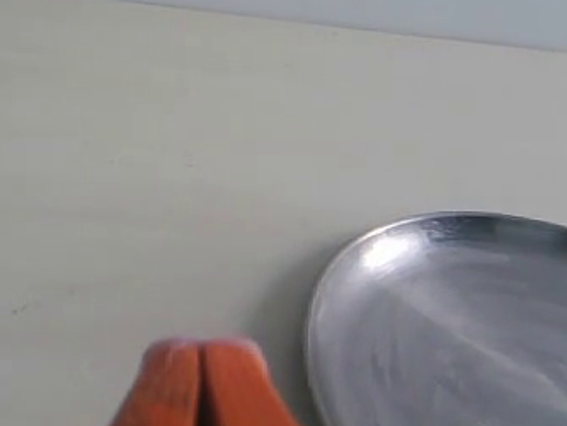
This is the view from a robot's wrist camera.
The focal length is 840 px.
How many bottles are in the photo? There are no bottles in the photo.
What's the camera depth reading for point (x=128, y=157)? 47.8cm
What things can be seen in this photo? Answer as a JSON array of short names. ["silver metal plate", "pale table surface", "orange gripper fingers"]
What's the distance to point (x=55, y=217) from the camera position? 41.9cm
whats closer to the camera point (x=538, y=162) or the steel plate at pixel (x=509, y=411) the steel plate at pixel (x=509, y=411)
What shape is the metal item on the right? It is round, with a raised rim, and part of it is cut off by the edge of the photo.
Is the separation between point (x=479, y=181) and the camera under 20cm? no
